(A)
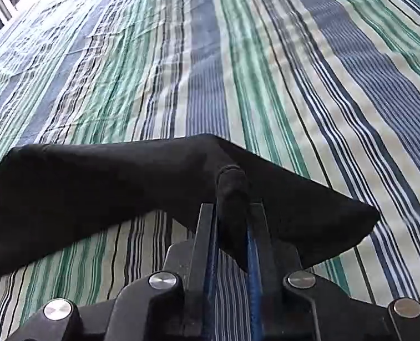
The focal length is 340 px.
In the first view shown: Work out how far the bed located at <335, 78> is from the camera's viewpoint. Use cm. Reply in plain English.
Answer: Roughly 36.5 centimeters from the viewpoint.
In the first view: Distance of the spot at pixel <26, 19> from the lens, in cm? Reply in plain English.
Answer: Close to 126.6 centimeters.
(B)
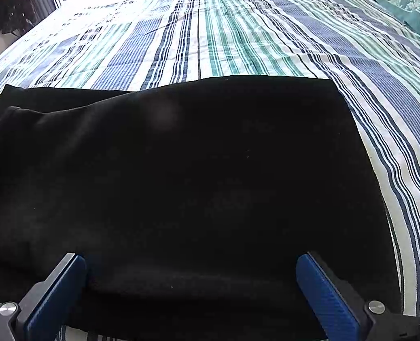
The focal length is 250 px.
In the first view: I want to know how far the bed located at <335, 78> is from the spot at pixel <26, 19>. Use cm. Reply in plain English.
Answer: 144.1 centimeters
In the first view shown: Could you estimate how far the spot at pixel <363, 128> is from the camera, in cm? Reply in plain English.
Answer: Its depth is about 29.8 centimeters.
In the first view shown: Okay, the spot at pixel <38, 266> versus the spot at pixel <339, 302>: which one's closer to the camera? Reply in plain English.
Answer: The spot at pixel <339, 302>.
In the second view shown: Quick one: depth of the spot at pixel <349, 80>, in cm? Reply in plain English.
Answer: The spot at pixel <349, 80> sits about 23.5 centimeters away.
